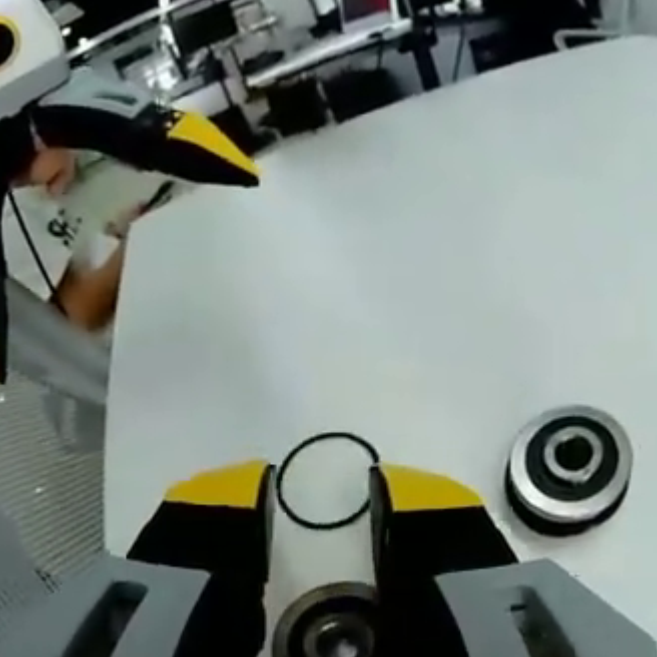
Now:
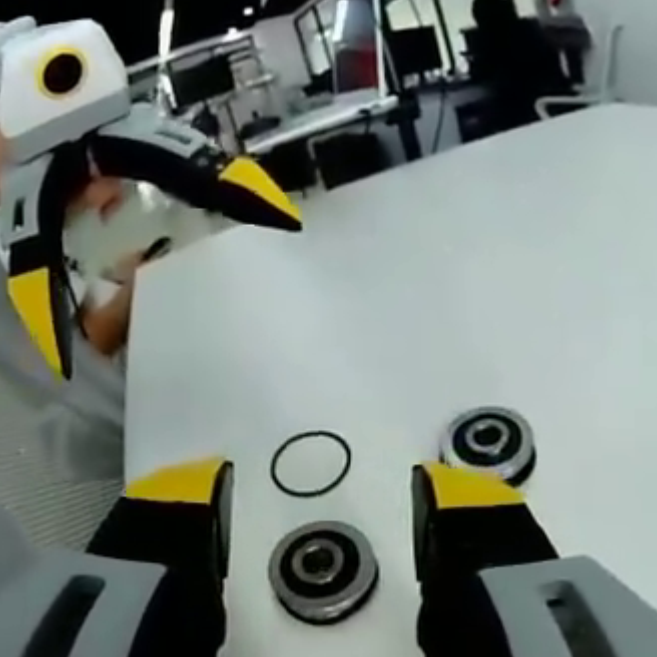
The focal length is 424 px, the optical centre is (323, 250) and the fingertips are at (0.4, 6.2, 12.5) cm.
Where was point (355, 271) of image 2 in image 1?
[371, 216]
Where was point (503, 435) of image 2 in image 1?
[595, 453]
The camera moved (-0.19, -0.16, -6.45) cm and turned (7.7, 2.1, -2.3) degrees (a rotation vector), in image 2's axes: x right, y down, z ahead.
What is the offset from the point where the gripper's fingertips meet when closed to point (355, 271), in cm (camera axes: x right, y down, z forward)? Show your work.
Same point in image 1: (371, 216)
Lens distortion: small
Corrected for the turn = (371, 216) rotated by (-7.7, -2.1, 2.3) degrees = (355, 275)
Parallax in y = 275 - 271 = 4 px, too small to triangulate
Estimated depth ≈ 37.2 cm
Right of the camera = (x - centre x) × depth / focal length = (355 - 323) × 37.2 / 424 = 2.8 cm
Down from the camera = (y - centre y) × depth / focal length = (271 - 250) × 37.2 / 424 = 1.8 cm
Offset = (right, down, depth) - fingertips = (2.8, 1.8, 37.2) - (0.4, 6.2, 12.5) = (2.4, -4.4, 24.7) cm
Between the fingers? no
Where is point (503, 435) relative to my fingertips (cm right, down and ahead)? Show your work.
Same point in image 1: (595, 453)
Lens distortion: too large to triangulate
Estimated depth ≈ 15.5 cm
Right of the camera ≈ 7.6 cm
Down from the camera ≈ 7.8 cm
Offset = (right, down, depth) - fingertips = (7.6, 7.8, 15.5) - (0.4, 6.2, 12.5) = (7.2, 1.6, 3.0) cm
Between the fingers? no
